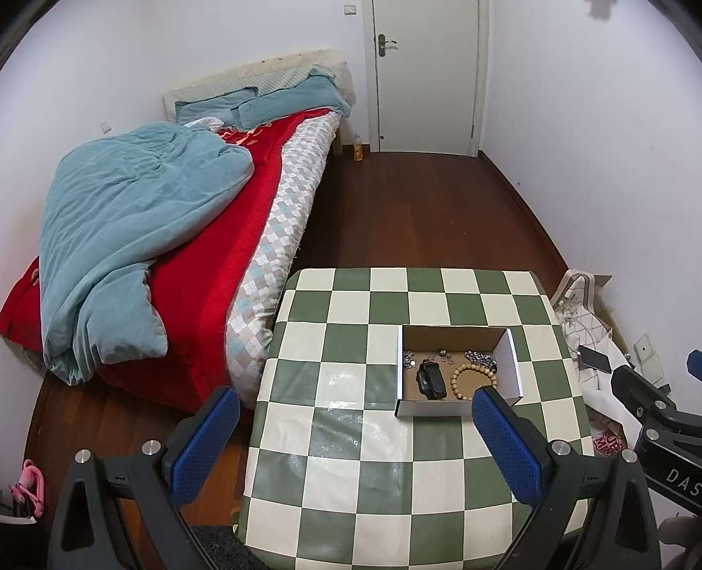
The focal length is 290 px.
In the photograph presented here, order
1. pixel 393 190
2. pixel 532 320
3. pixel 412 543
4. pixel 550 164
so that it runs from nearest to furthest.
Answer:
pixel 412 543, pixel 532 320, pixel 550 164, pixel 393 190

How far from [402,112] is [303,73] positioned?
846 mm

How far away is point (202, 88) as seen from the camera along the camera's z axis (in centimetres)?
171.4

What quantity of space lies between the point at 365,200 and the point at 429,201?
39.5 cm

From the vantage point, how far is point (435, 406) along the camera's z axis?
34.7 centimetres

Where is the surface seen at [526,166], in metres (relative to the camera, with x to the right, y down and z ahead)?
(1.094, -0.771, 1.429)

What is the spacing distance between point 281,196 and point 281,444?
0.705 m

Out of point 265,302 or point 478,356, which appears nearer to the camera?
point 478,356

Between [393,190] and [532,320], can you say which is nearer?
[532,320]

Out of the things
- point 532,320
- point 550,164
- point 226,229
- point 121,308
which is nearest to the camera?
point 121,308

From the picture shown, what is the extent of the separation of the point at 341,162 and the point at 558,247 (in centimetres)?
170.7

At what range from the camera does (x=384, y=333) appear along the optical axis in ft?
1.644

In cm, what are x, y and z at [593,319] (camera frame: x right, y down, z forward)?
(89.0, 10.7, 75.7)

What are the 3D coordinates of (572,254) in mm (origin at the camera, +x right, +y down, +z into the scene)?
(1063, -168, 1056)

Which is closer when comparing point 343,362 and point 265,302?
point 343,362

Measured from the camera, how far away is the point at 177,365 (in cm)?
51.2

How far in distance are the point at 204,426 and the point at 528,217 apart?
6.120 ft

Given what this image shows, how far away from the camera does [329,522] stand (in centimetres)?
28.5

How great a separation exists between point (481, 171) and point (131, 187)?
2275 millimetres

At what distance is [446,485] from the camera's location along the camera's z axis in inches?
12.22

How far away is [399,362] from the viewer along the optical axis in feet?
1.249

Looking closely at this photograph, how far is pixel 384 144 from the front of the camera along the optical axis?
221.4 centimetres

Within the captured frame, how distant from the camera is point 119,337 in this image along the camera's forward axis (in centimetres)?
39.7
